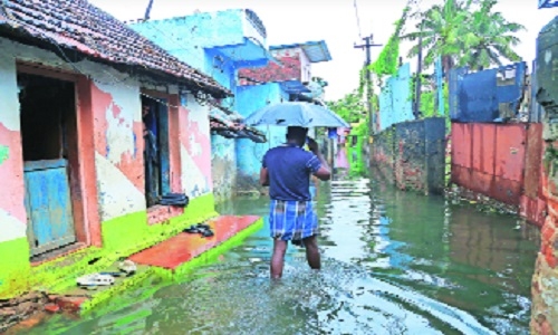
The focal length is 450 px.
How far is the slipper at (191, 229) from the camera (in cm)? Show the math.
Edges: (183, 230), (199, 230)
Physical span parallel to the image plane ≈ 29.7 cm
Span in pixels = 199 - 183 = 16 px
Distance = focal length × physical span / span in pixels = 450 × 29.7 / 16 = 835.3 cm
